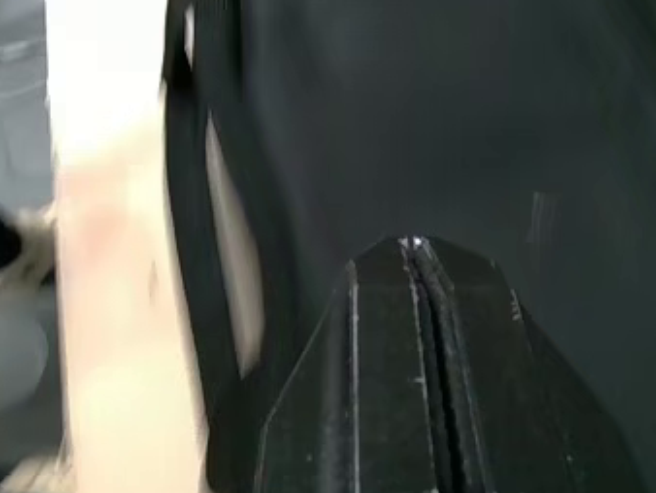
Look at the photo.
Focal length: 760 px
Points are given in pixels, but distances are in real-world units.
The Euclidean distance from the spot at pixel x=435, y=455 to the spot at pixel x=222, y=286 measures 14cm.
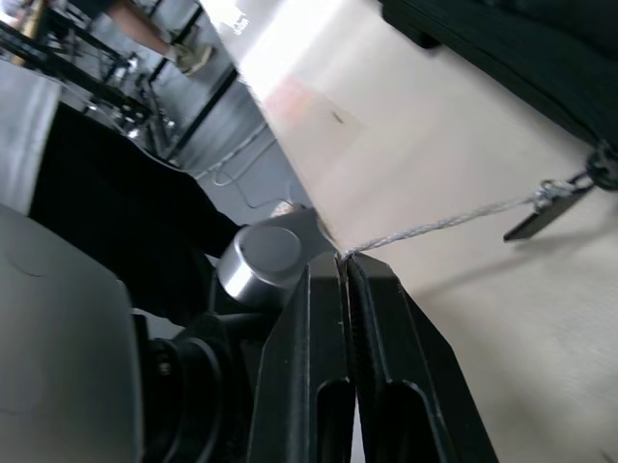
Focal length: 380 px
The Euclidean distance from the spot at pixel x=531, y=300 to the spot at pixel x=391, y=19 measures 13cm.
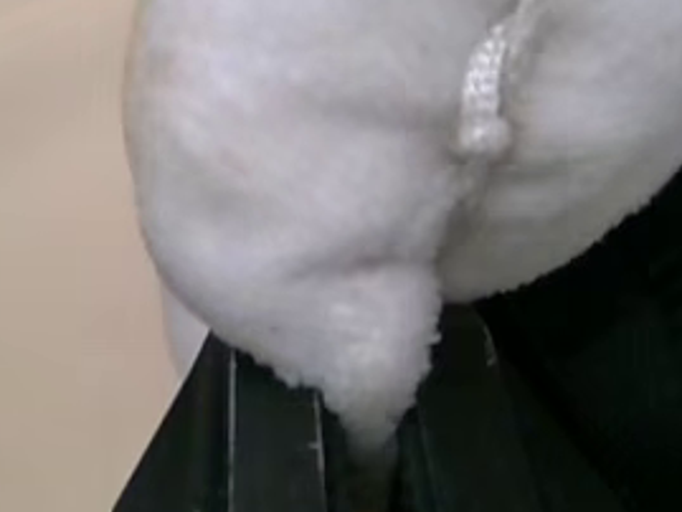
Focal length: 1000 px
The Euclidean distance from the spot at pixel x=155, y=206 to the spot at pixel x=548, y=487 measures 3cm.
